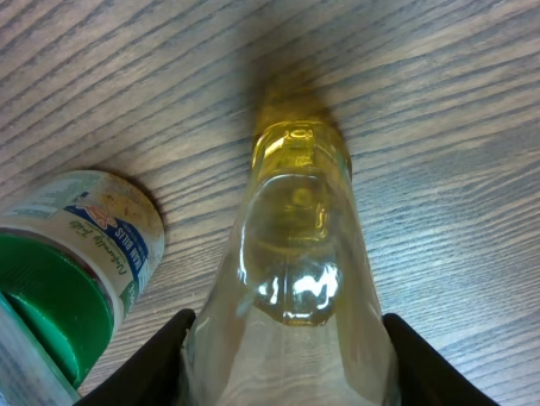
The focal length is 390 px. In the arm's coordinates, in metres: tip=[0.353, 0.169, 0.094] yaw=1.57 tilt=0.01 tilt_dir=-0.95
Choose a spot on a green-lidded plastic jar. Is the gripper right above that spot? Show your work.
Green-lidded plastic jar: pixel (67, 251)
Spot straight below the gripper: (302, 174)
Offset right in the image ≈ -0.082 m
Offset up in the image ≈ -0.005 m
Image right, in the arm's axes = (cos(yaw), sin(yaw)) = (cos(1.57), sin(1.57)) = (0.001, 1.000)
Image up, in the arm's axes = (-sin(yaw), cos(yaw)) = (-1.000, 0.001)
Move = offset right × image right + offset up × image up = -0.082 × (0.001, 1.000) + (-0.005) × (-1.000, 0.001) = (0.005, -0.082) m
Target = tip + move = (0.353, 0.169) + (0.005, -0.082) = (0.358, 0.087) m
Length of the move = √(0.005² + (-0.082)²) = 0.082 m
Lined up (within 0.02 m)? 0.082 ≥ 0.02, so no
